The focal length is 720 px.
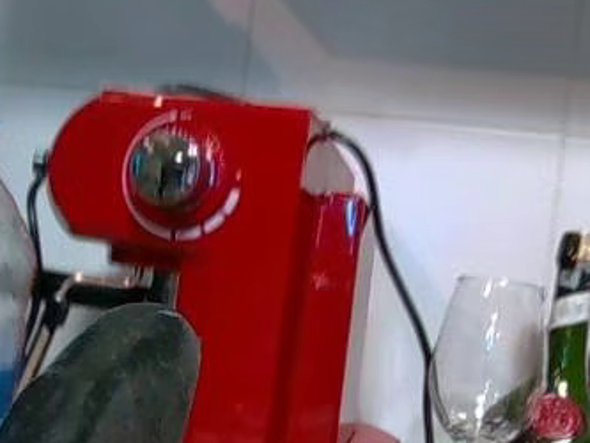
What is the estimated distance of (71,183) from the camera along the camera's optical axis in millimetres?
455

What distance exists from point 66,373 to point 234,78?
2.001 feet

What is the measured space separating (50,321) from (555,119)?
42.6 centimetres

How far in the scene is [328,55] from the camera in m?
0.650

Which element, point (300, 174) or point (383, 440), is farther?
point (383, 440)

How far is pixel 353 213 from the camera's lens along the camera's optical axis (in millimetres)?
453

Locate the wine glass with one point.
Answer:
[484, 380]

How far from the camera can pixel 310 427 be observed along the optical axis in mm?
425

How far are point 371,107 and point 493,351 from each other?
0.263m

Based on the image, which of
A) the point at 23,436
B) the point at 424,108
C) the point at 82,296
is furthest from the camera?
the point at 424,108

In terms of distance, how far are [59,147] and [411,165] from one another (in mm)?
293

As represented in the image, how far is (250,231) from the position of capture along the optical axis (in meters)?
0.424

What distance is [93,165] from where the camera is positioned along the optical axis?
17.86 inches

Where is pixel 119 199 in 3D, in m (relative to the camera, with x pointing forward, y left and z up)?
(0.445, 0.106, 0.013)

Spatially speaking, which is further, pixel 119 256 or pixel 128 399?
pixel 119 256

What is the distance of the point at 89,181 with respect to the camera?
452 mm

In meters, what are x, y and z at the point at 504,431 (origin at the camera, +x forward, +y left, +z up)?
(0.450, -0.136, -0.136)

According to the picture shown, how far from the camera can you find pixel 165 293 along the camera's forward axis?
471 millimetres
